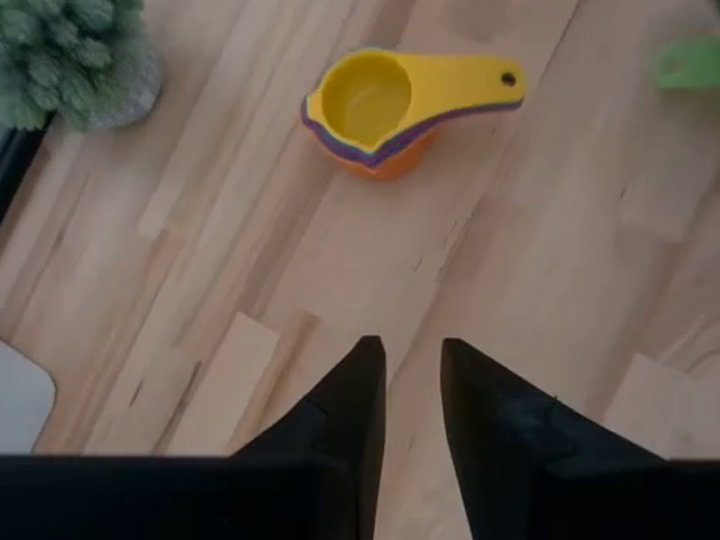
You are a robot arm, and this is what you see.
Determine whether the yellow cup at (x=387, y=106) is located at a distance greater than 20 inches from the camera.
nope
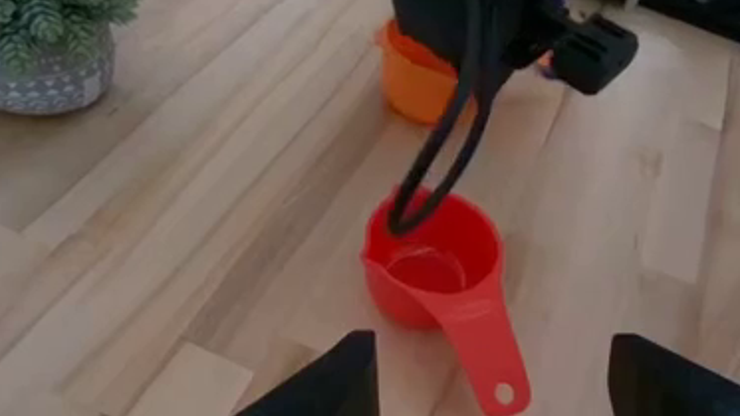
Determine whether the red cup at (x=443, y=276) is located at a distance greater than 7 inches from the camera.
yep
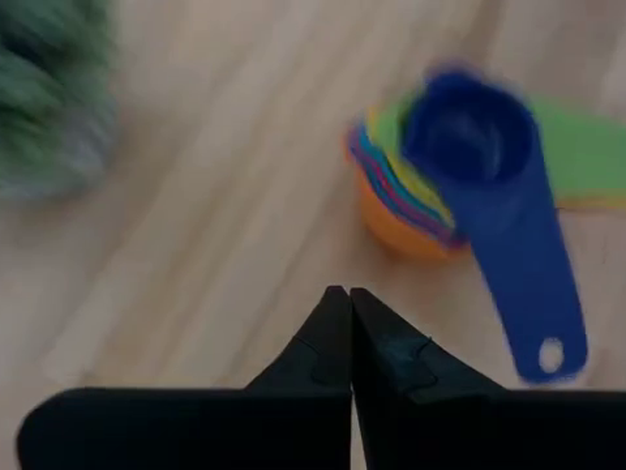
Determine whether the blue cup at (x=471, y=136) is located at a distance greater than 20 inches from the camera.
nope
